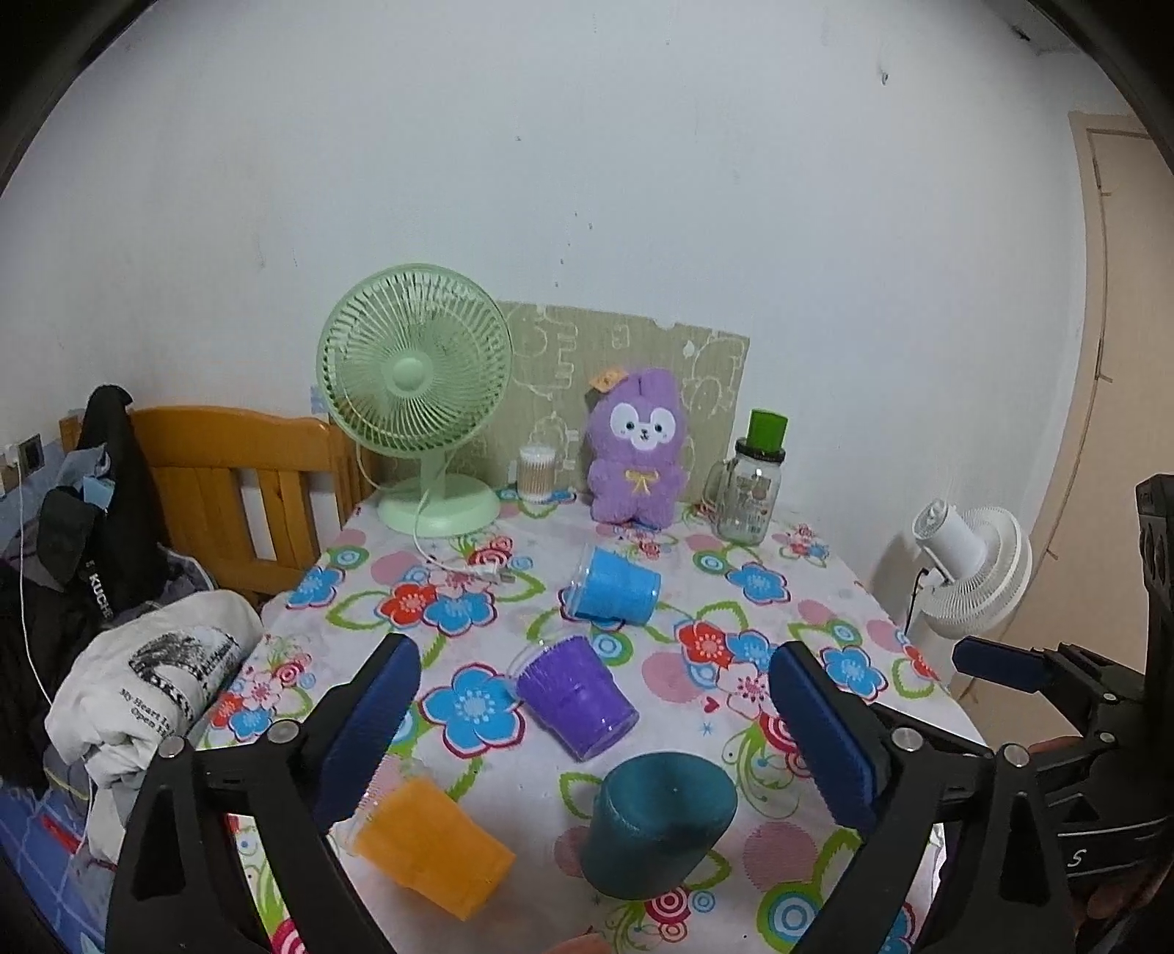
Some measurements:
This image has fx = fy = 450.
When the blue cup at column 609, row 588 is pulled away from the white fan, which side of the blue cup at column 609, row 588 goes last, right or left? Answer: right
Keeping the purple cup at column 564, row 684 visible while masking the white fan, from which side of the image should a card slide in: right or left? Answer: right
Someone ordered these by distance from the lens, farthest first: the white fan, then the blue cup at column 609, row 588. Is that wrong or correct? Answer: correct
